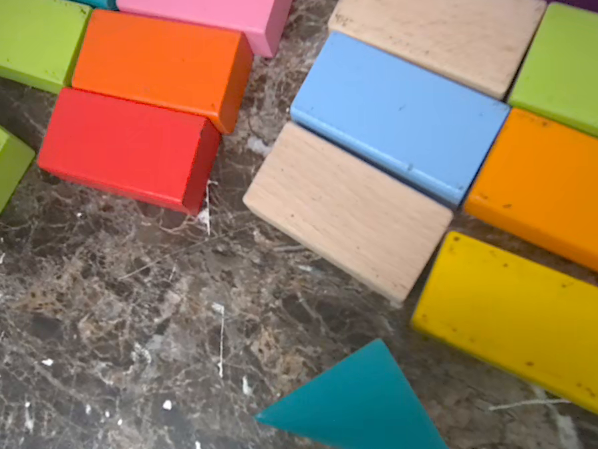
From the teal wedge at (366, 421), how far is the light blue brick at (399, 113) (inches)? The light blue brick at (399, 113) lies at a distance from the teal wedge at (366, 421) of about 3.4 inches.
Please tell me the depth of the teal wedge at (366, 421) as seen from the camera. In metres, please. The depth of the teal wedge at (366, 421) is 0.115 metres.
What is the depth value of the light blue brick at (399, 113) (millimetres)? The depth of the light blue brick at (399, 113) is 138 millimetres.
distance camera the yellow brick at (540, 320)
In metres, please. The yellow brick at (540, 320) lies at roughly 0.124 metres from the camera.
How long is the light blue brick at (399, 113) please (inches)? In real life, the light blue brick at (399, 113) is about 2.4 inches long.
